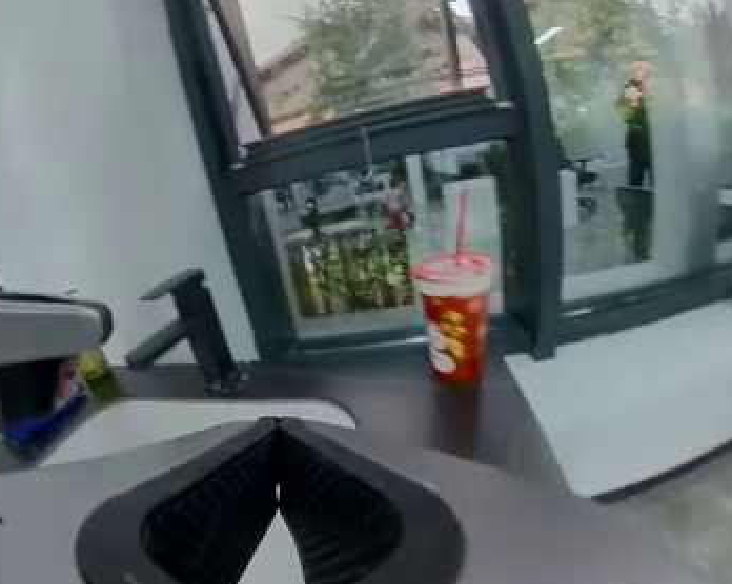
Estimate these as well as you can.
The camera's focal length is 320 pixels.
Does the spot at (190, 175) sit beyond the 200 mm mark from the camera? Yes
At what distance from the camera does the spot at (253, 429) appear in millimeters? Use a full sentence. Relative to the camera, the spot at (253, 429) sits at a depth of 99 mm.
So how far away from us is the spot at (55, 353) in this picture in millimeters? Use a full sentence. In camera coordinates, the spot at (55, 353) has a depth of 111 mm.
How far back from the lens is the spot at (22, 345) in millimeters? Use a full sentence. The distance between the lens and the spot at (22, 345) is 98 mm.
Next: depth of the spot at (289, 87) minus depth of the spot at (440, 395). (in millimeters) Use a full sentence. Along the viewing axis, the spot at (289, 87) lies beyond the spot at (440, 395) by 352 mm.
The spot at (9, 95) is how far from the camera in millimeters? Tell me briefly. The spot at (9, 95) is at a depth of 366 mm.
